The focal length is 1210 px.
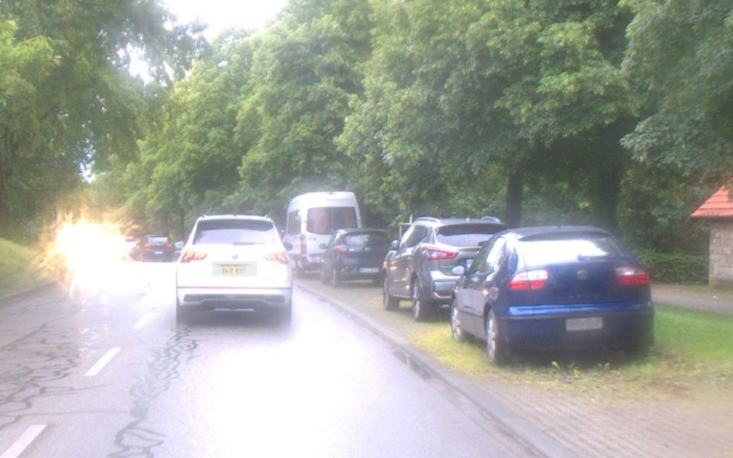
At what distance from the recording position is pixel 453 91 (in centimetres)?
2763

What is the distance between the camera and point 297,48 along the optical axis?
60.1 meters

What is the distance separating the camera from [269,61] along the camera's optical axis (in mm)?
69453

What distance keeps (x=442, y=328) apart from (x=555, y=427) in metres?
8.21

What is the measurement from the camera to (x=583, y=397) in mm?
10574

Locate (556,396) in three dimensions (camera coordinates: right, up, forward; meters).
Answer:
(1.63, -1.39, 10.65)

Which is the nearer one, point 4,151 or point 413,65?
point 413,65

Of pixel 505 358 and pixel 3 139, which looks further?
pixel 3 139

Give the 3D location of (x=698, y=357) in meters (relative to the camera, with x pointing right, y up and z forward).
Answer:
(3.39, -1.26, 12.73)

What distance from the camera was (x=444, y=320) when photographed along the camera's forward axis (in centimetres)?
1927

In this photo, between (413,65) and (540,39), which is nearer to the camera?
(540,39)

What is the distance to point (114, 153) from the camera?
145 feet

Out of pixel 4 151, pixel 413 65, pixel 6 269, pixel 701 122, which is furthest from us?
pixel 4 151

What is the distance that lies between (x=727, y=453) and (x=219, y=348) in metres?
7.90

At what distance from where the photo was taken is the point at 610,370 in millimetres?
12500

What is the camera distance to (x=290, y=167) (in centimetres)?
6236

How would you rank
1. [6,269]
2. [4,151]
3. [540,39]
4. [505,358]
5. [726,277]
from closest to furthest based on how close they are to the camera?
[505,358] → [540,39] → [6,269] → [4,151] → [726,277]

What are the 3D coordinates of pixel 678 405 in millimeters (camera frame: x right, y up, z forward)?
(2529, -1367, 10089)

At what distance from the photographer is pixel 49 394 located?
10.6 metres

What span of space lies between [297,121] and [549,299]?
4875cm

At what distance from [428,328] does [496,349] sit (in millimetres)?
4537

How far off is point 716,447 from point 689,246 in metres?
42.1

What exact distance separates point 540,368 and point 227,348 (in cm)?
409
